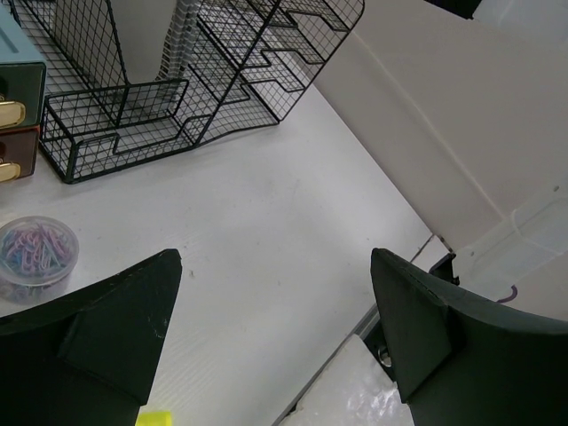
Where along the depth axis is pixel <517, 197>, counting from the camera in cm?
I'd say 67.2 cm.
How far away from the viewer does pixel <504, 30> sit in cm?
Pixel <504, 30> sits about 26.2 cm away.
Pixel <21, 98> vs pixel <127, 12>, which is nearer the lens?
Pixel <21, 98> is closest.
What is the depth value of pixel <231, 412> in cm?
Its depth is about 34.2 cm.
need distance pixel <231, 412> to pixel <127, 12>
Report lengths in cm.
Around 44.5 cm.
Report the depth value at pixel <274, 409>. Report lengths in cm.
Pixel <274, 409> sits about 36.8 cm away.
